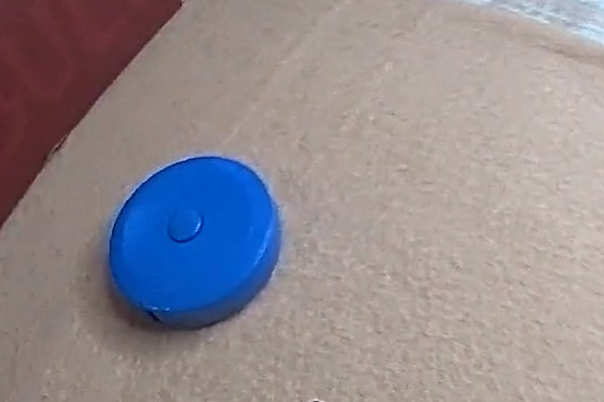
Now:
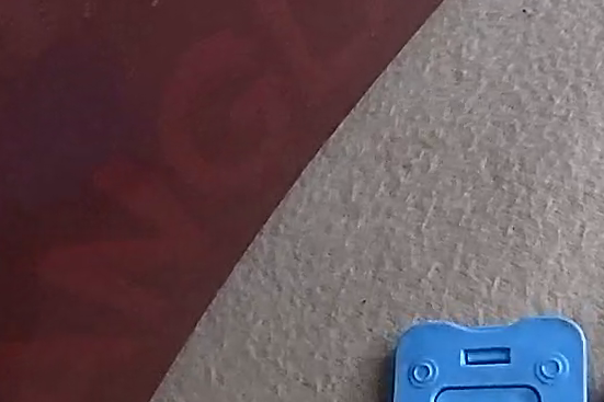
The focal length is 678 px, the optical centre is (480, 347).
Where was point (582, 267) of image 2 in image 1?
out of view
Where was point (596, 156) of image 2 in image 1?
out of view
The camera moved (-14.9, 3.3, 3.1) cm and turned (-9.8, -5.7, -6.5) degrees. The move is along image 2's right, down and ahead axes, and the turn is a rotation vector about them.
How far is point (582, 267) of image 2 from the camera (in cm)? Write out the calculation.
Same point in image 1: out of view, so can't triangulate
Depth: about 13.6 cm
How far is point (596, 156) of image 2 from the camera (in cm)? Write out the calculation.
Same point in image 1: out of view, so can't triangulate
Depth: about 14.0 cm
